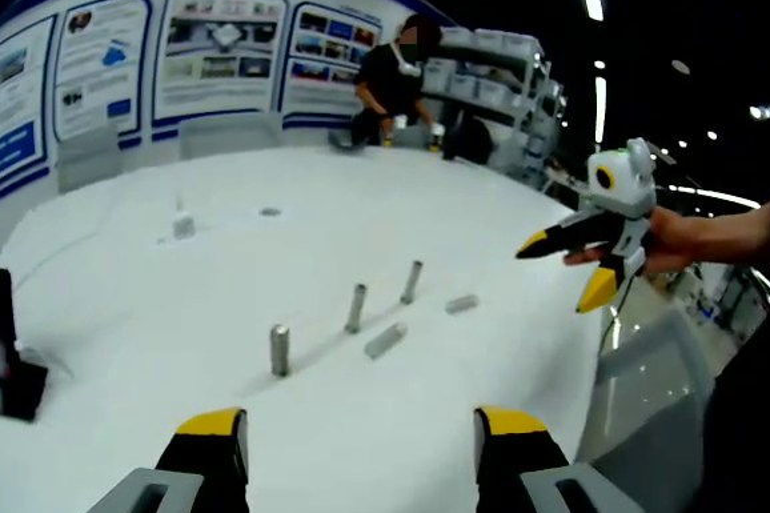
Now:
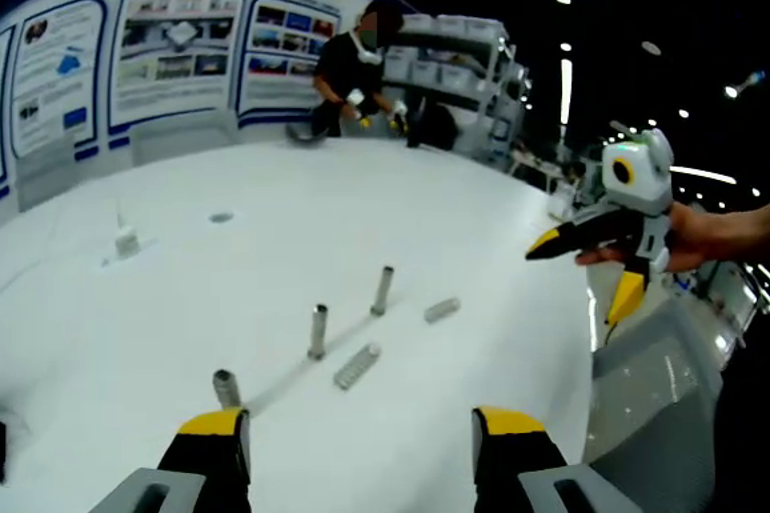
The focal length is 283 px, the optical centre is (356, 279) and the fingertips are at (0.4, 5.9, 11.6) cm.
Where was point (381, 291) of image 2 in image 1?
[410, 282]
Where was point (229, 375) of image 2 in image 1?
[285, 329]
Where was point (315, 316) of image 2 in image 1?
[356, 291]
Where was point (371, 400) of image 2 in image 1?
[396, 374]
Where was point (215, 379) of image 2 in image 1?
[272, 331]
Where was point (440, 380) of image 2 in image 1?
[456, 361]
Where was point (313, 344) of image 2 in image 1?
[351, 318]
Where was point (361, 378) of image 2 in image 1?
[388, 351]
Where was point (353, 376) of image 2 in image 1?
[382, 348]
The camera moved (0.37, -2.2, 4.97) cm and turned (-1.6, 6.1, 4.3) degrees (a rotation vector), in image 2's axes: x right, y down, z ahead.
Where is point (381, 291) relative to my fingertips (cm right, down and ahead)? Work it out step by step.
In image 1: (410, 282)
Lens distortion: small
Without the rotation = (410, 282) rotated by (1.6, -6.1, -4.3) degrees = (379, 271)
Disparity in y = 271 − 291 = -20 px
Pixels from centre = 271 − 279 = -8 px
Depth = (focal length × move down − pixels from centre × move ahead) / disparity = (283 × (-2.2) − (-8) × 4.97) / (-20) = (-622.6 − (-39.76)) / (-20) = -582.84 / (-20) = 29.1 cm
Right of the camera = (x − centre x) × depth / focal length = (381 − 356) × 29.1 / 283 = 2.6 cm
Down from the camera = (y − centre y) × depth / focal length = (291 − 279) × 29.1 / 283 = 1.2 cm
From the fingertips = (right, down, depth) − fingertips = (2.6, 1.2, 29.1) − (0.4, 5.9, 11.6) = (2.2, -4.7, 17.5) cm
Between the fingers? no
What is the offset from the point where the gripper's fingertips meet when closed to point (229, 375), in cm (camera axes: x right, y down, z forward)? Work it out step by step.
In image 1: (285, 329)
Lens distortion: too large to triangulate
Estimated depth ≈ 15.5 cm
Right of the camera ≈ -7.8 cm
Down from the camera ≈ 5.9 cm
From the fingertips = (right, down, depth) − fingertips = (-7.8, 5.9, 15.5) − (0.4, 5.9, 11.6) = (-8.2, 0.0, 3.9) cm
Between the fingers? no
